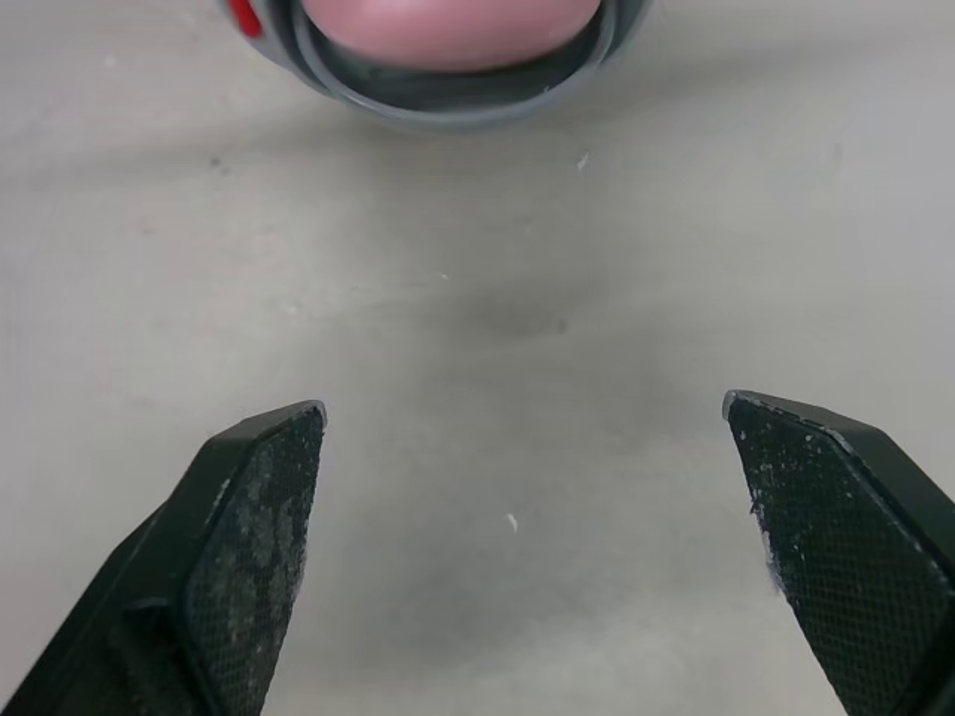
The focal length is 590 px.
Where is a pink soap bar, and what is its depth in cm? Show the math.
Location: (439, 36)
Edges: (327, 35), (573, 35)
Apparent size = 573 - 327 = 246 px
True size ≈ 3.6 cm
Distance from the camera = focal length × true size / apparent size = 590 × 3.6 / 246 = 8.6 cm
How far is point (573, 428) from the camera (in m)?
0.136
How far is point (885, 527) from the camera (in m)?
0.064
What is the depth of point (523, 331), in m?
0.137
